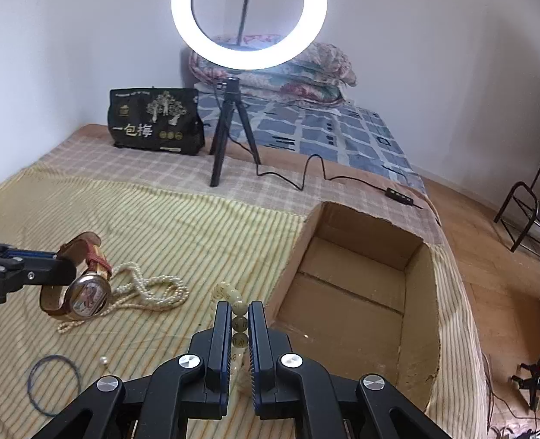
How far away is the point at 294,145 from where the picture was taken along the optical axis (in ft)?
2.357

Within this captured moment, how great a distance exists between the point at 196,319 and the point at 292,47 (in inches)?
15.86

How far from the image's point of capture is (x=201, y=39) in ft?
1.214

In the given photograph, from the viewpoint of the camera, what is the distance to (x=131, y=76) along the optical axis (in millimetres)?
752

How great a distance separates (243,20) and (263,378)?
0.465 m

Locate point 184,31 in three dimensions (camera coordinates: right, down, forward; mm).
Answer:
(-135, -330, 359)

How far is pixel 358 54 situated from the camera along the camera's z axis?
127.6 cm

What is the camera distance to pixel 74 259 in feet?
0.459

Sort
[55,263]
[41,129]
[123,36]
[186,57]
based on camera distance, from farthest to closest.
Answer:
[186,57]
[123,36]
[41,129]
[55,263]

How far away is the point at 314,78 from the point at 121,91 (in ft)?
2.650

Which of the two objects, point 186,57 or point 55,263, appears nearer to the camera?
point 55,263

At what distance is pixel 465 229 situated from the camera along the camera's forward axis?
1.185 metres

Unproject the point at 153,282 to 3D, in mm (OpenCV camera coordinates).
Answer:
(-132, 71, 277)

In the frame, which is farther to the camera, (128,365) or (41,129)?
(41,129)

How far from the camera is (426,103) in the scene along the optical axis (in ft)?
4.364

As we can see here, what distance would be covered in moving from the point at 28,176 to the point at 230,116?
1.532 feet

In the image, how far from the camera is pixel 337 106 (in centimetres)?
108.7

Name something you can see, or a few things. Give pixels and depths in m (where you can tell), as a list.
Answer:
- black tripod (222, 135): 0.456 m
- pale bead bracelet (234, 299)
- black snack bag (154, 126): 0.520 m
- cable (304, 172)
- blue ring band (53, 383)
